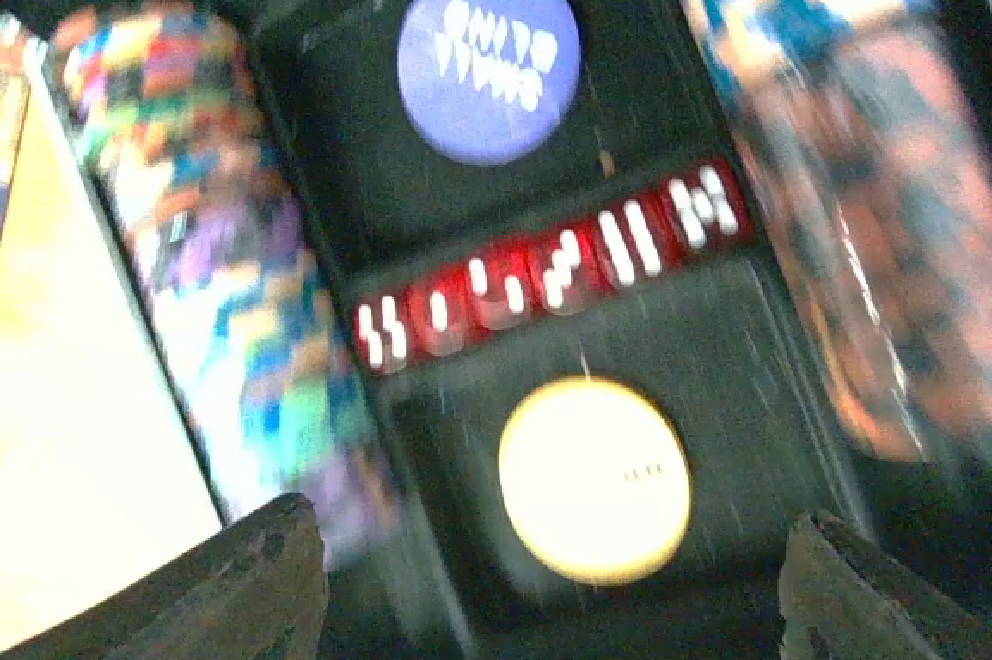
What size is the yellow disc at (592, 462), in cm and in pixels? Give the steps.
True size ≈ 5.1 cm
Edges: (580, 378), (609, 582)
Size in pixels = √((609 − 580)² + (582 − 378)²) = 206 px
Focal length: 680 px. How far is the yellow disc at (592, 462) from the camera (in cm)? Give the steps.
Distance = focal length × true size / size in pixels = 680 × 5.1 / 206 = 16.8 cm
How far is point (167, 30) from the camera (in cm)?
14.6
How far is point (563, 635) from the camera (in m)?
0.162
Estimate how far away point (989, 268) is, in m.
0.107
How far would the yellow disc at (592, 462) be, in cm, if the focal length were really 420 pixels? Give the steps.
Distance = focal length × true size / size in pixels = 420 × 5.1 / 206 = 10.4 cm
